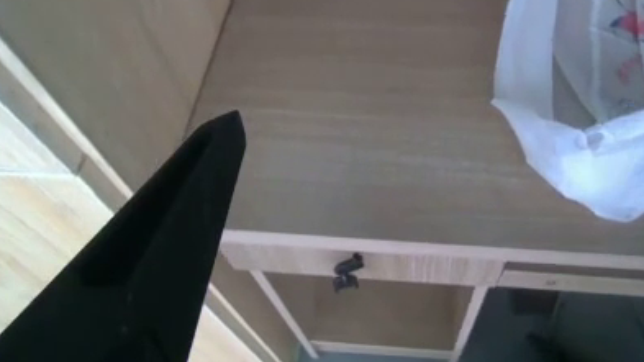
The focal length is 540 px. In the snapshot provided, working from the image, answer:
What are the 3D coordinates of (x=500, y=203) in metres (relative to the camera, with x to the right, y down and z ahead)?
(0.155, 0.021, 0.462)

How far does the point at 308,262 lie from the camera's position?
0.556 m

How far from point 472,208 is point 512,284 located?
0.145 metres

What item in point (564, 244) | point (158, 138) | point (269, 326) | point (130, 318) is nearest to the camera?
point (130, 318)

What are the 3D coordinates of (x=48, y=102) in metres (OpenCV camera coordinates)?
(-0.163, -0.048, 0.353)

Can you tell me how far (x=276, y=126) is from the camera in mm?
529

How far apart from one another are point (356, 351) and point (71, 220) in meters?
0.696

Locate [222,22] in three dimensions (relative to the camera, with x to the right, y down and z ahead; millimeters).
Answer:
(-106, -171, 602)

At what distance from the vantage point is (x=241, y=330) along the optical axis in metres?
0.768

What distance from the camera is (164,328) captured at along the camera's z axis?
9.8 centimetres

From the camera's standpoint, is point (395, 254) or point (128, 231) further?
point (395, 254)

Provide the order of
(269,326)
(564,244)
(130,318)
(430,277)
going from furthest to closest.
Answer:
(269,326)
(430,277)
(564,244)
(130,318)

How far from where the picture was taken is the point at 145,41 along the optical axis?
451 mm

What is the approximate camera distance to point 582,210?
1.470 feet

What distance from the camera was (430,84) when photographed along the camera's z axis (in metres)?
0.536

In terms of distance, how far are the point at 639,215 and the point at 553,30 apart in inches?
7.66

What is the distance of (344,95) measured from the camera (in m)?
0.539

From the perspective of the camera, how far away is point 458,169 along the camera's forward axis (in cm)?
48.3

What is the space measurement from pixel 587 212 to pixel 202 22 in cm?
40.6

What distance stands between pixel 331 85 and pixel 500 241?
226 mm

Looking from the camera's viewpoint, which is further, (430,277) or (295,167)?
(430,277)

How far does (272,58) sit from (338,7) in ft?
0.326
